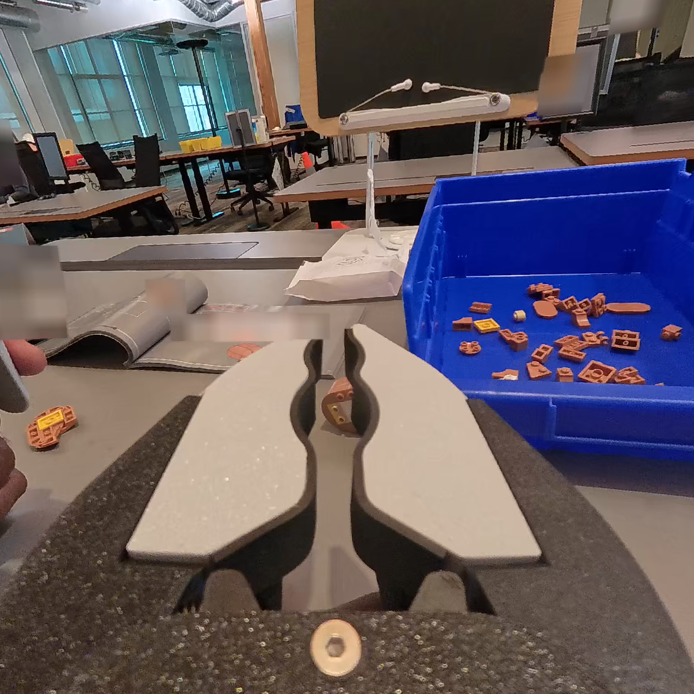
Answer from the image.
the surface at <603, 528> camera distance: 6.9cm
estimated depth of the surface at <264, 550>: 6.6cm
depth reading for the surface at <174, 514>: 6.7cm
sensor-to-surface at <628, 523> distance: 19.2cm
